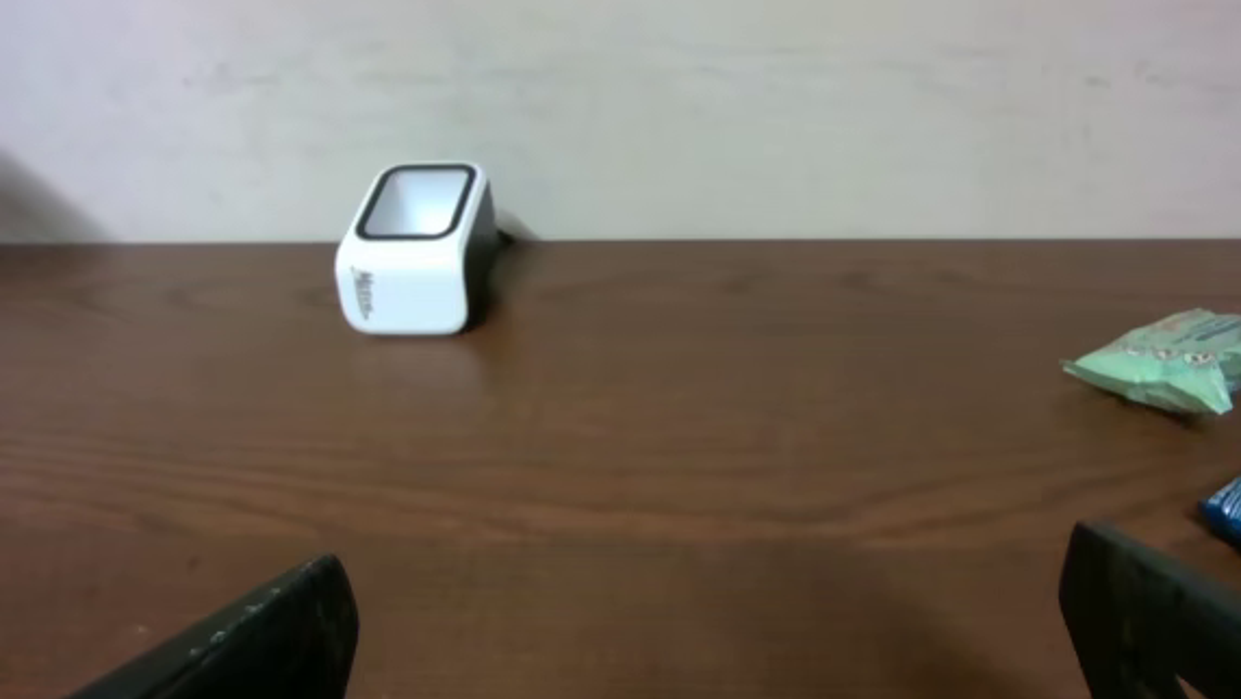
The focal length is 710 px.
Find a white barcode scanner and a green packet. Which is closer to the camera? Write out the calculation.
White barcode scanner: at (421, 242), depth ≈ 45.0 cm
Green packet: at (1203, 354), depth ≈ 36.9 cm
Compare the depths: 36.9 < 45.0
Answer: green packet
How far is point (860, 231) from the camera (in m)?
0.60
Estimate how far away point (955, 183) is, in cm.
57.1
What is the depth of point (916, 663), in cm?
26.5
